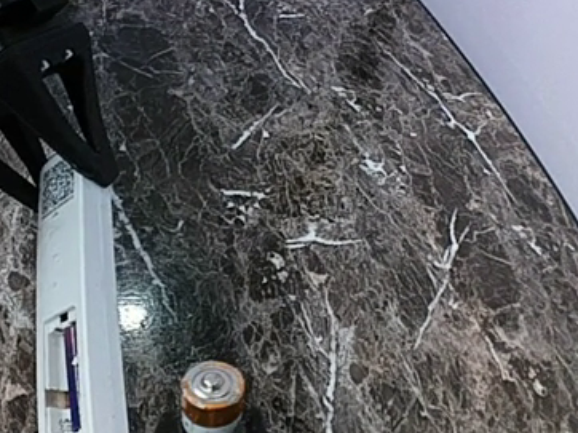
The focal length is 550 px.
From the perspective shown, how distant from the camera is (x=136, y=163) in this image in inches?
18.07

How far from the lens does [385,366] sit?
40.8 cm

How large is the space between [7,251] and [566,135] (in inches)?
24.56

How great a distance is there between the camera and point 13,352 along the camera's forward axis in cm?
32.9

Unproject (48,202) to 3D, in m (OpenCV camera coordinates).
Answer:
(-0.113, -0.005, 0.241)

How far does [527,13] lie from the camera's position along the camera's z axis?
657 mm

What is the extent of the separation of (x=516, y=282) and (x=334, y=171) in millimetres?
209

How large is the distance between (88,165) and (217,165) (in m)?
0.25

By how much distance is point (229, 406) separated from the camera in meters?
0.08

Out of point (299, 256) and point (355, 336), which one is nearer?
point (355, 336)

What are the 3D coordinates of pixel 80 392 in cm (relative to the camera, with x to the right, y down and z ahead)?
(-7.6, 6.8, 18.9)

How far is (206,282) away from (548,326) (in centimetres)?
32.0

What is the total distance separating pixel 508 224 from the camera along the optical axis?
546mm

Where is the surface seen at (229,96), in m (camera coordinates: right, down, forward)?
(-0.061, -0.122, 0.547)

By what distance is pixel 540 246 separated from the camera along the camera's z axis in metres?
0.54

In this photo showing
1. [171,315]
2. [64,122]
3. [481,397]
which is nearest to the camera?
[64,122]

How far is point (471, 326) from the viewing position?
45.4 cm

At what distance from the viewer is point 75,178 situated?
237 mm

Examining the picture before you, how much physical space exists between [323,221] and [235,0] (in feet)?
1.17

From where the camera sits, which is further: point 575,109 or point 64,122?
point 575,109

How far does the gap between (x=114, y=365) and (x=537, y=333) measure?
0.40 m

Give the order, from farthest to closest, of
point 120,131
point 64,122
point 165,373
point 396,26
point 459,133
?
1. point 396,26
2. point 459,133
3. point 120,131
4. point 165,373
5. point 64,122

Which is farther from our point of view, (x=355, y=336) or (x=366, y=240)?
(x=366, y=240)
